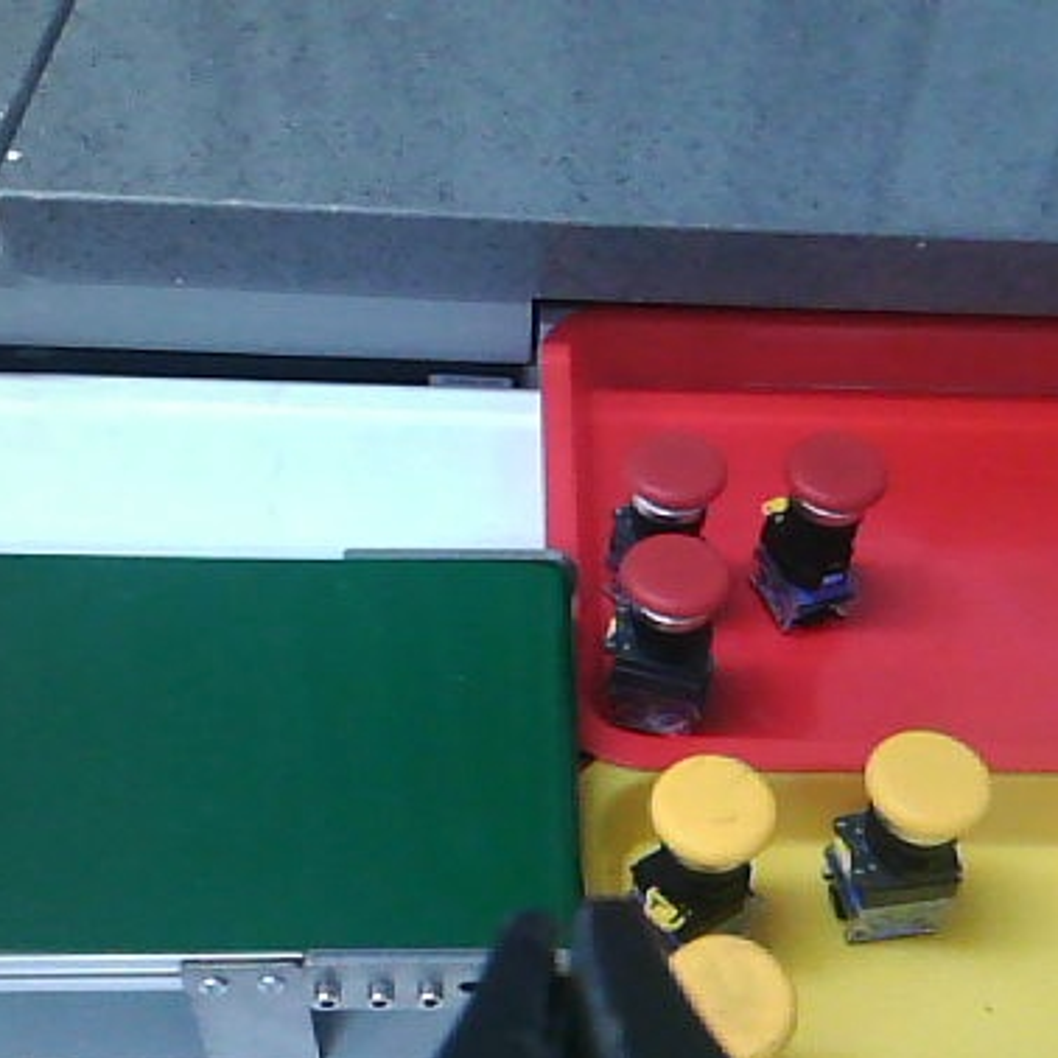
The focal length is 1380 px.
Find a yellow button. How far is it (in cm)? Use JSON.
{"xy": [712, 799], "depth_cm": 40.7}
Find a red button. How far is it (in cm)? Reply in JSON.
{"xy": [673, 575], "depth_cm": 46.2}
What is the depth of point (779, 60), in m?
0.66
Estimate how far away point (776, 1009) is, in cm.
36.5
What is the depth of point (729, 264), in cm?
58.1
